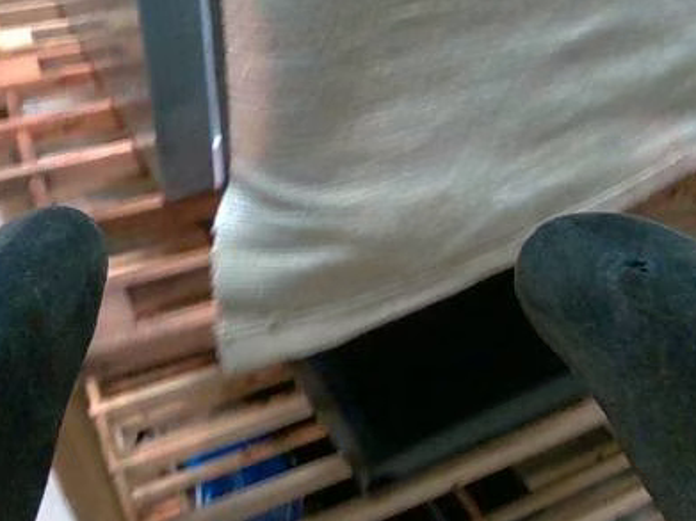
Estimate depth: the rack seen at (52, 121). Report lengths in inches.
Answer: 13.7
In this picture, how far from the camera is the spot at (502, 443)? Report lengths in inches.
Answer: 16.6
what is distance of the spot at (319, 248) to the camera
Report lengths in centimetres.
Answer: 20.6
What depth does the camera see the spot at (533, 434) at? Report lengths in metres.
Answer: 0.428
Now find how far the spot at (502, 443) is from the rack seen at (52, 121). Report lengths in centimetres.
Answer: 29.9
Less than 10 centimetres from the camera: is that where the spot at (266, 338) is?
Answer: no
